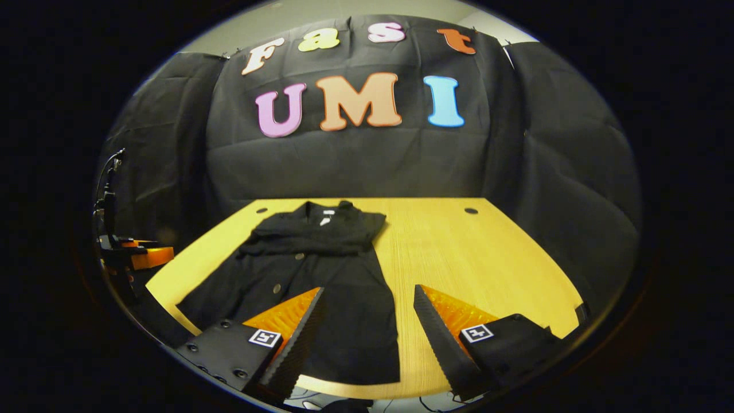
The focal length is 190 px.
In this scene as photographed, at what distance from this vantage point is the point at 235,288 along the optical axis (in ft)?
0.96

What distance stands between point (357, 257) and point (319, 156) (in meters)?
0.61

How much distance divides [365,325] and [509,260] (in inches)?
14.61

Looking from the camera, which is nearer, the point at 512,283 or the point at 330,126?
the point at 512,283

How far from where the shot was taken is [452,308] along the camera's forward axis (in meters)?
0.10

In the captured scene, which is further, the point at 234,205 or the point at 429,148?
the point at 234,205

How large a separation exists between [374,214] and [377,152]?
357mm

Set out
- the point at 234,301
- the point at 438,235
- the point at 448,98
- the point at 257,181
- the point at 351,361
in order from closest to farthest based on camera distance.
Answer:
the point at 351,361 < the point at 234,301 < the point at 438,235 < the point at 448,98 < the point at 257,181

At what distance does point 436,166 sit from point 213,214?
139.2 cm

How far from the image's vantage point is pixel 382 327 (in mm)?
240

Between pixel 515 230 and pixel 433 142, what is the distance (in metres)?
0.52

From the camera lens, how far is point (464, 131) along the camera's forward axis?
0.65m

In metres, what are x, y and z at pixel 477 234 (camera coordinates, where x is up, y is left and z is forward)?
(-0.033, -0.329, 0.469)

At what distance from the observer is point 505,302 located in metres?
0.24

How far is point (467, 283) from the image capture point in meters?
0.31

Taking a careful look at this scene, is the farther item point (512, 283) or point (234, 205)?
point (234, 205)

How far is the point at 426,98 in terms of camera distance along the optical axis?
2.001ft

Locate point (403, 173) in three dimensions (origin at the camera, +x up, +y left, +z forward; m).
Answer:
(0.256, -0.181, 0.791)

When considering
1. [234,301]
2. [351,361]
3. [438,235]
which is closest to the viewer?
[351,361]

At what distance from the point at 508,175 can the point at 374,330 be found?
0.97 m

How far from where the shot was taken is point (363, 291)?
314mm

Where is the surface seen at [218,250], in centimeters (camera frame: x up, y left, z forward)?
(-8.9, 42.9, 43.2)

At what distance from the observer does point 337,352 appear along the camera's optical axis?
0.20 metres
